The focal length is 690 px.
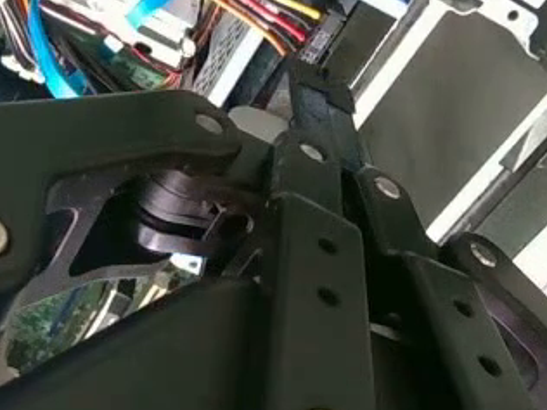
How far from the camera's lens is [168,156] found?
0.103 meters

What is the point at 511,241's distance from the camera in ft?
0.707

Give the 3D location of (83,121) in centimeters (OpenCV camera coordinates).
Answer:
(-2.6, -1.2, 9.5)

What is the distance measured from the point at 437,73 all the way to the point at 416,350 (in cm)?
23.4

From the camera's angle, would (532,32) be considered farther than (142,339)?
Yes

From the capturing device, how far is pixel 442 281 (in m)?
0.100

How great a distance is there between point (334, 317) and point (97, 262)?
4.2cm

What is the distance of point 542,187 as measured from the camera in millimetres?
203

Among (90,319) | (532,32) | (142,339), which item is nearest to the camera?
(142,339)

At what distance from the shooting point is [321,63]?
7.90 inches

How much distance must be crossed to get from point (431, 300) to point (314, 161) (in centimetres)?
4.0

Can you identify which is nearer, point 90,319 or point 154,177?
point 154,177

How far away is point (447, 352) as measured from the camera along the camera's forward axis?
0.087m

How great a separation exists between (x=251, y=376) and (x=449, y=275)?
0.042 metres

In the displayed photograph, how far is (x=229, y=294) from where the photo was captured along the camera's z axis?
0.282ft

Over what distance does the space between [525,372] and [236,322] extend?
53 millimetres

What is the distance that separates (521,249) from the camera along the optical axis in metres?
0.217

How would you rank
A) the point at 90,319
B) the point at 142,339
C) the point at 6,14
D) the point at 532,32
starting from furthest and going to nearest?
the point at 90,319, the point at 6,14, the point at 532,32, the point at 142,339

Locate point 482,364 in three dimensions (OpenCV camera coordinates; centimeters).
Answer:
(2.6, 2.0, 8.9)

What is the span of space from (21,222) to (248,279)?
3.0 centimetres

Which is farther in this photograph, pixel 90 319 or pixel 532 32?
pixel 90 319

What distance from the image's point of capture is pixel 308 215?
0.096 meters

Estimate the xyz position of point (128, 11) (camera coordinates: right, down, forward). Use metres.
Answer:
(-0.060, -0.081, 0.279)
